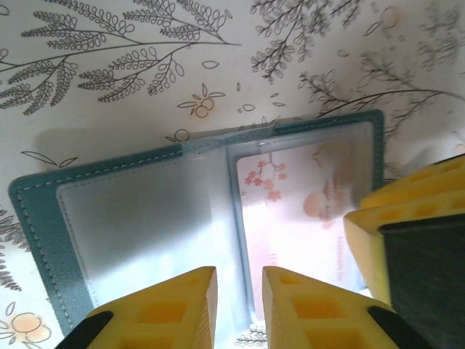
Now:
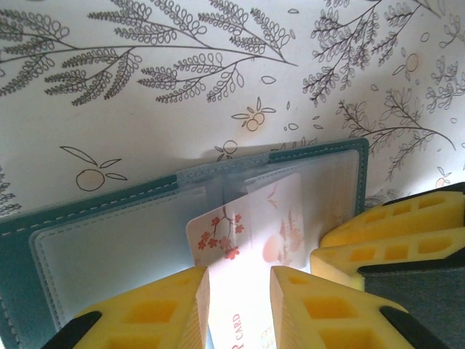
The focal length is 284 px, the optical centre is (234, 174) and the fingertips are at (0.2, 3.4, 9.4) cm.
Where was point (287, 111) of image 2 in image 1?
[238, 93]
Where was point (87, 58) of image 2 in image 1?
[28, 72]
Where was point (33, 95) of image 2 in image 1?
out of view
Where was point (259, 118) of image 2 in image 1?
[207, 104]
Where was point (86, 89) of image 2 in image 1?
[33, 100]
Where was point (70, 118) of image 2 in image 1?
[25, 126]
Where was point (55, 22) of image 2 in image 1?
out of view
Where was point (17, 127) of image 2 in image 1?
out of view
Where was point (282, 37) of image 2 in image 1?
[218, 19]
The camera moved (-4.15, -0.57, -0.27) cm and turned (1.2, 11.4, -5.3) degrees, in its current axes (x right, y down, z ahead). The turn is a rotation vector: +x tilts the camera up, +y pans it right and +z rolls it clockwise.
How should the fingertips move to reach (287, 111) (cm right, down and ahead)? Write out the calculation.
In image 1: (238, 93)
Lens distortion: small
Corrected for the turn = (238, 93) rotated by (-1.2, -11.4, 5.3) degrees = (188, 96)
Disparity in x = 188 - 287 = -99 px
Pixels from centre = 188 - 234 = -46 px
Depth = (focal length * move right - pixels from centre * move ahead) / disparity = (284 * (-4.15) - (-46) * (-0.27)) / (-99) = (-1178.6 - 12.42) / (-99) = -1191.02 / (-99) = 12.0 cm
Right of the camera = (x - centre x) * depth / focal length = (287 - 234) * 12.0 / 284 = 2.2 cm
Down from the camera = (y - centre y) * depth / focal length = (111 - 174) * 12.0 / 284 = -2.7 cm
Offset = (right, down, depth) - fingertips = (2.2, -2.7, 12.0) - (0.2, 3.4, 9.4) = (2.0, -6.1, 2.6) cm
If I closed now, would that point be between the fingertips? no
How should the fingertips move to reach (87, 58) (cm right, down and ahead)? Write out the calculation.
In image 1: (28, 72)
Lens distortion: small
Corrected for the turn = (28, 72) rotated by (-1.2, -11.4, 5.3) degrees = (-59, 35)
Disparity in x = -59 - 87 = -146 px
Pixels from centre = -59 - 234 = -293 px
Depth = (focal length * move right - pixels from centre * move ahead) / disparity = (284 * (-4.15) - (-293) * (-0.27)) / (-146) = (-1178.6 - 79.11) / (-146) = -1257.71 / (-146) = 8.6 cm
Right of the camera = (x - centre x) * depth / focal length = (87 - 234) * 8.6 / 284 = -4.5 cm
Down from the camera = (y - centre y) * depth / focal length = (58 - 174) * 8.6 / 284 = -3.5 cm
Offset = (right, down, depth) - fingertips = (-4.5, -3.5, 8.6) - (0.2, 3.4, 9.4) = (-4.7, -6.9, -0.8) cm
If I closed now, would that point be between the fingertips? no
